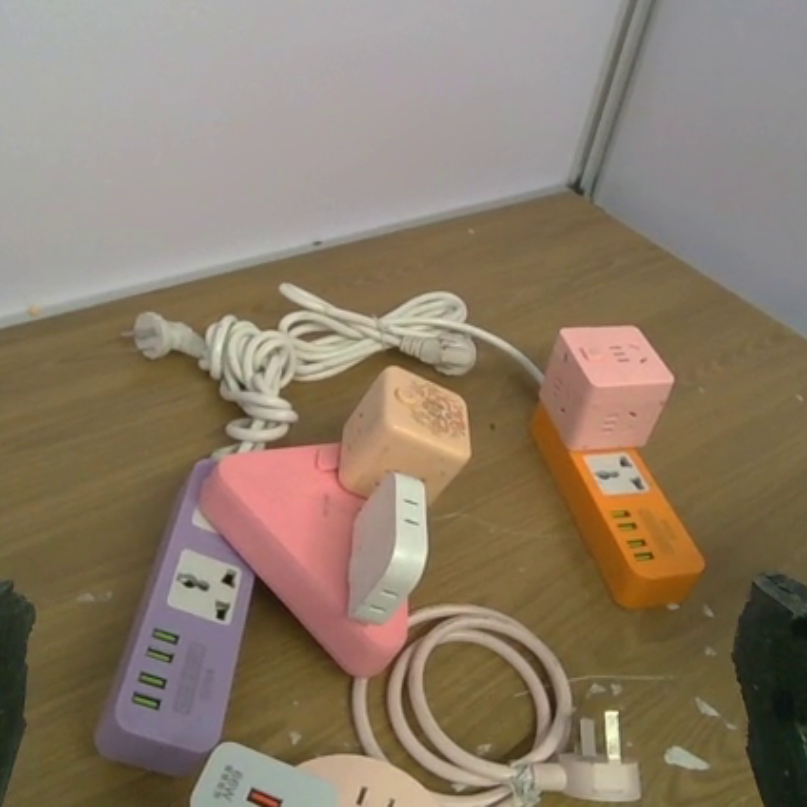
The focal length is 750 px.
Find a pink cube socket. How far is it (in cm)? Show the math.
Position in the image: (608, 387)
Edges: (541, 390), (670, 384)
Span in the image = √((670 − 541)² + (390 − 384)²) = 129 px
Actual span ≈ 8.6 cm
Depth = focal length × actual span / span in the image = 750 × 8.6 / 129 = 50.0 cm
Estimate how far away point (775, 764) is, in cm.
8.4
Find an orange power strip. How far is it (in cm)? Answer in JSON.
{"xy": [649, 560], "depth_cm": 43.1}
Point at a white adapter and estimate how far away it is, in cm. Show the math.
Position in the image: (391, 522)
Edges: (388, 472), (388, 619)
Span in the image = 619 − 472 = 147 px
Actual span ≈ 7.0 cm
Depth = focal length × actual span / span in the image = 750 × 7.0 / 147 = 35.7 cm
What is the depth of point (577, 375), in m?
0.473
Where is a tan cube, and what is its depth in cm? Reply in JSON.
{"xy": [408, 427], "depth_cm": 40.0}
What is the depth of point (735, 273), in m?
0.793
